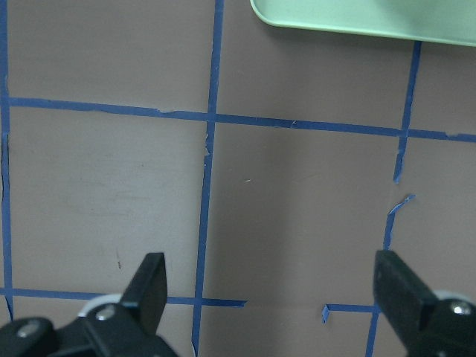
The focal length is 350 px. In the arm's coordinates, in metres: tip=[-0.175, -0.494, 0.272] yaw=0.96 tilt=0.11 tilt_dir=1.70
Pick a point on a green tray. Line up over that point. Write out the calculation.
Green tray: at (447, 21)
Going straight down, the gripper lands at: (241, 179)
Error right in the picture ≈ 0.249 m
Error up in the picture ≈ 0.184 m
Picture right, in the arm's axes = (cos(yaw), sin(yaw)) = (cos(0.96), sin(0.96)) = (0.574, 0.819)
Picture up, in the arm's axes = (-sin(yaw), cos(yaw)) = (-0.819, 0.574)
Move = error right · picture right + error up · picture up = 0.249 · (0.574, 0.819) + 0.184 · (-0.819, 0.574) = (-0.008, 0.310) m
Goal = tip + move = (-0.175, -0.494) + (-0.008, 0.310) = (-0.183, -0.184) m
Length of the move = √((-0.008)² + 0.310²) = 0.310 m
Lined up before the move (within 0.02 m)? 0.310 ≥ 0.02, so no
